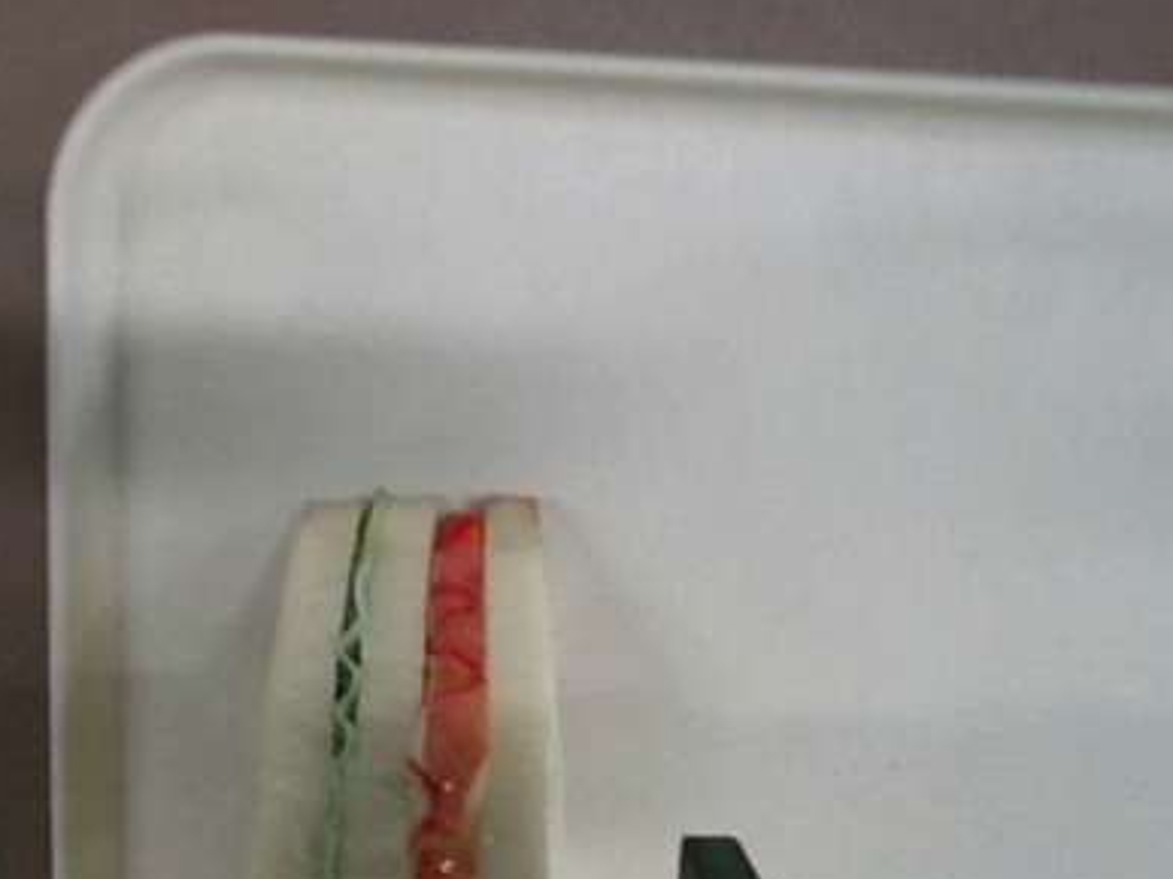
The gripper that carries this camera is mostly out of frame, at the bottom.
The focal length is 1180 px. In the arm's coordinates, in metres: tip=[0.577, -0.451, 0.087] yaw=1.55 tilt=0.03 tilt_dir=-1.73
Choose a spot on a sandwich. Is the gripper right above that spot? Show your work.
Sandwich: at (395, 859)
Going straight down, the gripper lands at: (357, 777)
Offset right in the image ≈ 0.006 m
Offset up in the image ≈ -0.010 m
Image right, in the arm's axes = (cos(yaw), sin(yaw)) = (cos(1.55), sin(1.55)) = (0.021, 1.000)
Image up, in the arm's axes = (-sin(yaw), cos(yaw)) = (-1.000, 0.021)
Move = offset right · image right + offset up · image up = 0.006 · (0.021, 1.000) + (-0.010) · (-1.000, 0.021) = (0.010, 0.006) m
New position = tip + move = (0.577, -0.451) + (0.010, 0.006) = (0.587, -0.445) m
Distance to move = √(0.010² + 0.006²) = 0.012 m
Lined up (within 0.02 m)? 0.012 < 0.02, so yes
